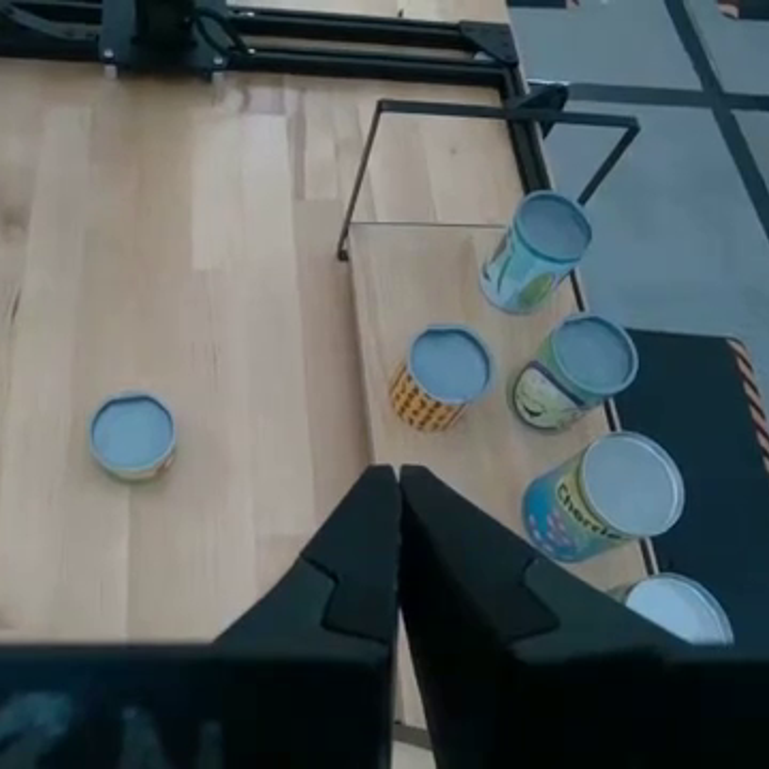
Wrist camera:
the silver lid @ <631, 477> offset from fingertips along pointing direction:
29 centimetres
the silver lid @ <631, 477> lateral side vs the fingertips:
right
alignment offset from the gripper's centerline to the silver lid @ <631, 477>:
right by 18 centimetres, down by 16 centimetres
